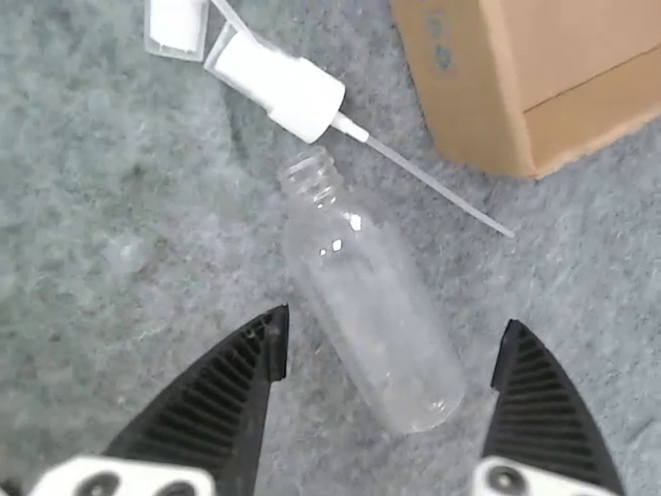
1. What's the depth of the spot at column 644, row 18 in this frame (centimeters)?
21.8 centimeters
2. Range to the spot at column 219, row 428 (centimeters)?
9.3 centimeters
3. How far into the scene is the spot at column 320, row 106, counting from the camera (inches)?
6.7 inches
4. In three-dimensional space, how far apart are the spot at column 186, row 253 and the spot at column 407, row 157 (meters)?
0.099 meters
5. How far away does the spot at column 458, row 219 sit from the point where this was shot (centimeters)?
21.3 centimeters
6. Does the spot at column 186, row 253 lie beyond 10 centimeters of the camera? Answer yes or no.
yes
